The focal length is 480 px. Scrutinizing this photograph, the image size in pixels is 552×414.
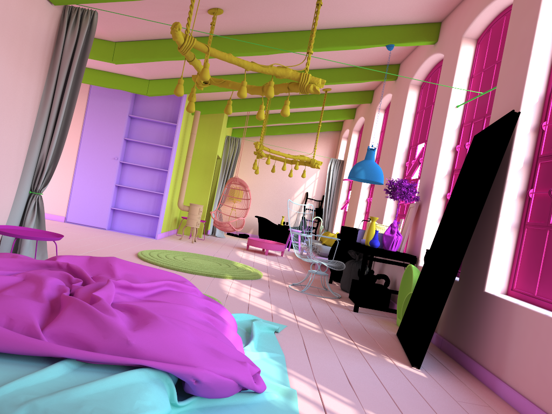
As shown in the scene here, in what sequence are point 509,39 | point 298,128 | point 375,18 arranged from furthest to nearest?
point 298,128, point 375,18, point 509,39

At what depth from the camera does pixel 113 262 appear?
3414mm

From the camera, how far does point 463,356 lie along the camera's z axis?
4.24 m

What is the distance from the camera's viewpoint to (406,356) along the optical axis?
4213mm

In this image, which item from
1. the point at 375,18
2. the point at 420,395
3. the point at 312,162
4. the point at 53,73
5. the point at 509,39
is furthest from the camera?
the point at 312,162

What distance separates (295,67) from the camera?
339 inches

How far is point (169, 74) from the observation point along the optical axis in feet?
27.7

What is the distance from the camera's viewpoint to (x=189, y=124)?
35.4 feet

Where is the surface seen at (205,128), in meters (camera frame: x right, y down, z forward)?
(-1.73, -2.06, 11.73)

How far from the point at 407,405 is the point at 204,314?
141cm

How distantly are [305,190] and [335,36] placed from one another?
27.9 feet

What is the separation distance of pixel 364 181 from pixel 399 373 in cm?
388

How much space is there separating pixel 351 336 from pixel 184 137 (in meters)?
7.11

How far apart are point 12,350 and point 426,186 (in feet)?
17.1

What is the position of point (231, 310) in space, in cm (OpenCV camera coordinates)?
(-44, 97, 470)

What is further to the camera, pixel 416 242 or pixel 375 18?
pixel 375 18

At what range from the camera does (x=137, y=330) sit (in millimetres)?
2245

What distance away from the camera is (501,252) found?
415 cm

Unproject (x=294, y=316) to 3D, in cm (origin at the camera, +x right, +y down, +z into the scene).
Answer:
(19, 108, 497)

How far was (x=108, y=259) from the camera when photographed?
11.2ft

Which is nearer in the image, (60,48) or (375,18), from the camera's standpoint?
(60,48)

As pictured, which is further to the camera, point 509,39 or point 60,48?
point 60,48

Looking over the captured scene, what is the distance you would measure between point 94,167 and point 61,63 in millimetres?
4757
